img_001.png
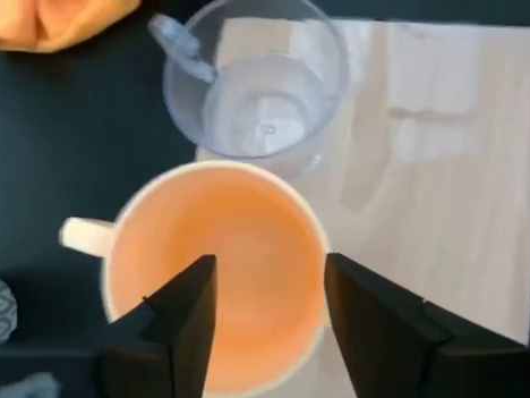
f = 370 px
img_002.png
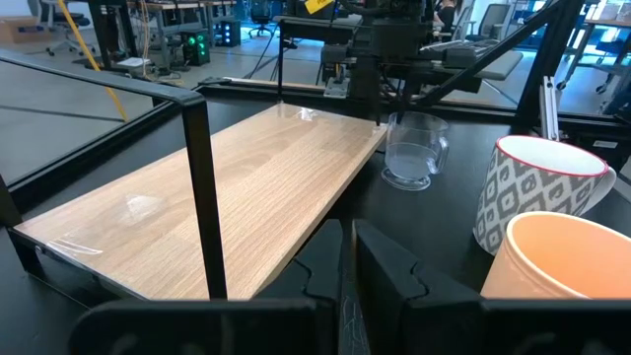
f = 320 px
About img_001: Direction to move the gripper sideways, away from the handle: right.
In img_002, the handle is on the right.
